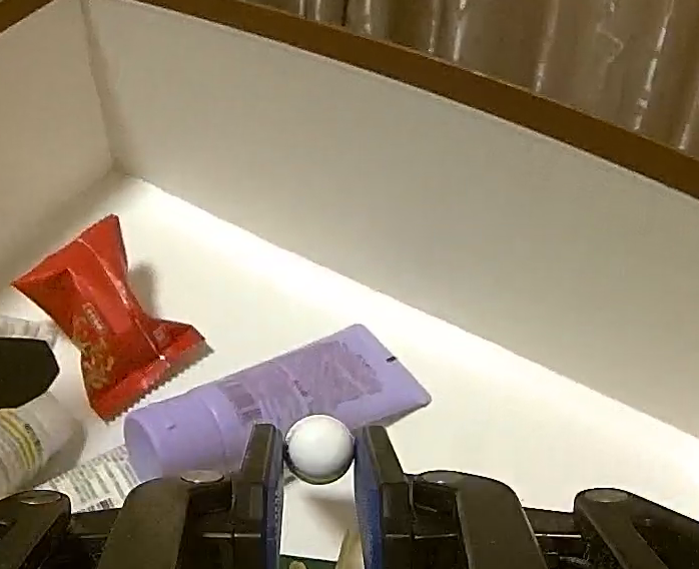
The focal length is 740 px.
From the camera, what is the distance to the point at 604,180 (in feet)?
0.713

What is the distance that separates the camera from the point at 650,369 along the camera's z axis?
0.846 feet

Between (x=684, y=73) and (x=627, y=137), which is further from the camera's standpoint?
(x=684, y=73)

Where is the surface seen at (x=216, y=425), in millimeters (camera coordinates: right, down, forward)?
(-42, 45, 231)

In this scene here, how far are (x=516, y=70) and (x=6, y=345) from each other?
4.097 feet

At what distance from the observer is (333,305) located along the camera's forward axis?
0.312 m

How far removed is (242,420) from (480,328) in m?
0.108

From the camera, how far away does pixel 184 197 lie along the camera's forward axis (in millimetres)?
347

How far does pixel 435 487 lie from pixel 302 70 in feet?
0.613

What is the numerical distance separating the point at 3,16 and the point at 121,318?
0.132m

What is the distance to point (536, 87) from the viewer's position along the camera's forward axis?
50.75 inches

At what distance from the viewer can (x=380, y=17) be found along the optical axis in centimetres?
127.4

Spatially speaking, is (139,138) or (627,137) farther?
(139,138)

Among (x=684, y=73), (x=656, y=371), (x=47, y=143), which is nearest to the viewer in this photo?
(x=656, y=371)

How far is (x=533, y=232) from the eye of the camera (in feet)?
0.812

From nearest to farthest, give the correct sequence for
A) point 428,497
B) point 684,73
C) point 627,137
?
point 428,497, point 627,137, point 684,73

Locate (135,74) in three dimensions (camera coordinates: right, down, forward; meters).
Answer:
(-0.092, -0.091, 0.306)

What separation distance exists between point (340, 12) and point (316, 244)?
109.4 cm

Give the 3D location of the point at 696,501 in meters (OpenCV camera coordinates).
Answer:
(0.131, 0.082, 0.252)

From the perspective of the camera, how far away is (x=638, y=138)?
0.209m

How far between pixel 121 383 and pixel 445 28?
112.9 centimetres

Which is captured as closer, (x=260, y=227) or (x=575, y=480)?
(x=575, y=480)

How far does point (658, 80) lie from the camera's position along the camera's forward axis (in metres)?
1.123
